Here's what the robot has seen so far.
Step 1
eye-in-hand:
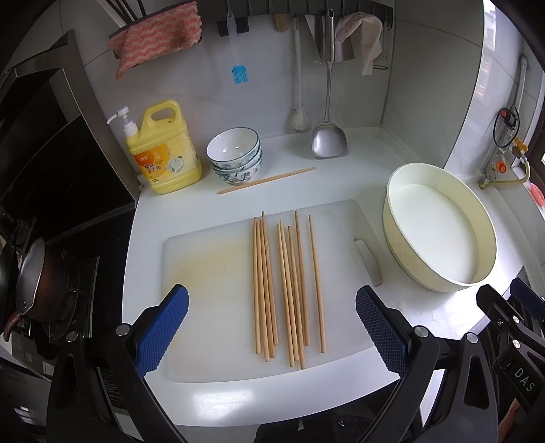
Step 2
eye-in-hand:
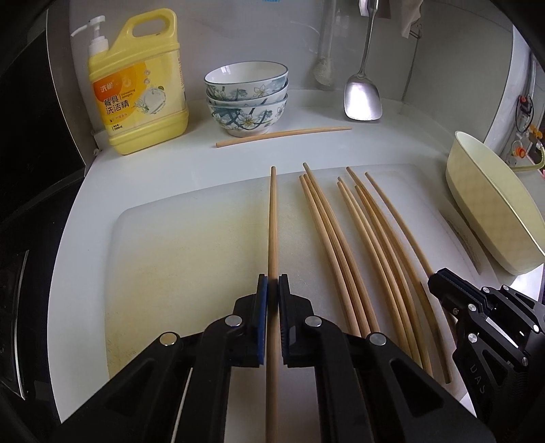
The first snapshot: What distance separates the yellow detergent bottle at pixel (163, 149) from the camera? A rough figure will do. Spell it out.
Thirty-eight centimetres

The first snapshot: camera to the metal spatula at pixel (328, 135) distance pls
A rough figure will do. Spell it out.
Forty-six centimetres

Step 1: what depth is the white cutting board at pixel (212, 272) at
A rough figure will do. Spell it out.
Thirty-four centimetres

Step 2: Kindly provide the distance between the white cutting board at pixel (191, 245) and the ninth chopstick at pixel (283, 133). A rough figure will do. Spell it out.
Twenty-two centimetres

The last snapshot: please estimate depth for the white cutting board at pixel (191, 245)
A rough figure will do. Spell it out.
Sixteen centimetres

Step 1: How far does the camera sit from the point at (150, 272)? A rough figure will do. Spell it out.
Thirty-six centimetres

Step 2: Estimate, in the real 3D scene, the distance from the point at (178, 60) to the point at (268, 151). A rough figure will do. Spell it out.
Twenty centimetres

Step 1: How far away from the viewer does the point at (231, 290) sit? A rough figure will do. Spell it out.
Thirty-two centimetres

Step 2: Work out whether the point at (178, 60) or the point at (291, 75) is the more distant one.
The point at (291, 75)

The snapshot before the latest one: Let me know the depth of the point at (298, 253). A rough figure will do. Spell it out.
Thirty-five centimetres

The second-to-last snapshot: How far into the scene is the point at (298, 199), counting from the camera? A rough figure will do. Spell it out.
Forty-four centimetres

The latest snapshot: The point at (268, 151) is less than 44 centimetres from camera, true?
Yes

